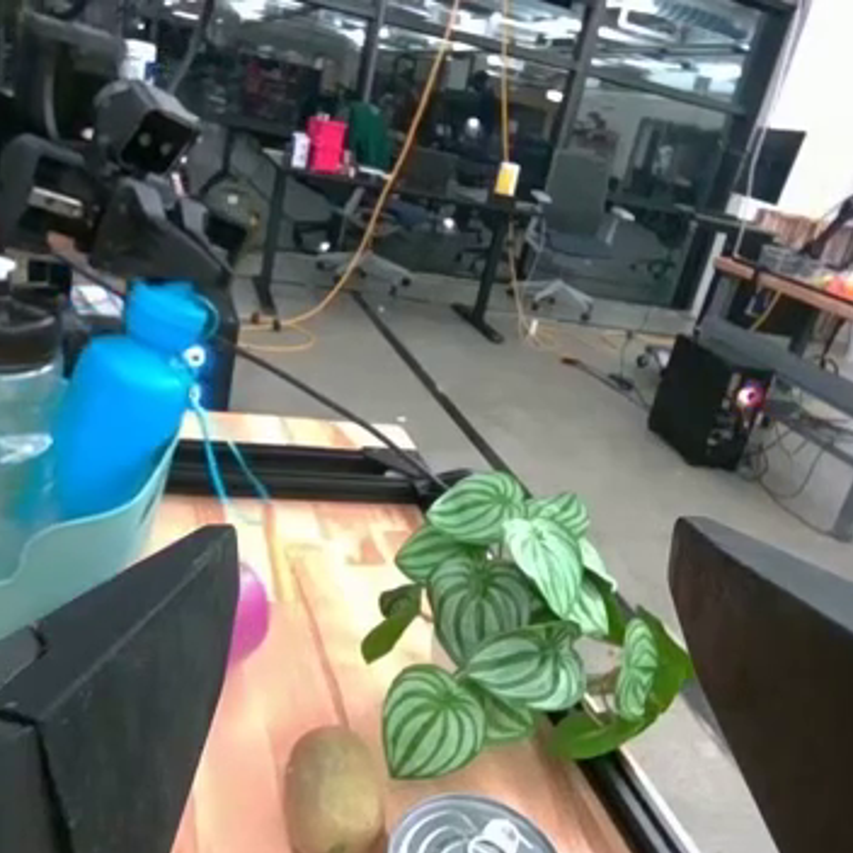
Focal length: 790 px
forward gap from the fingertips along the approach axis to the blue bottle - 35.1 cm
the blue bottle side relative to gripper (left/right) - left
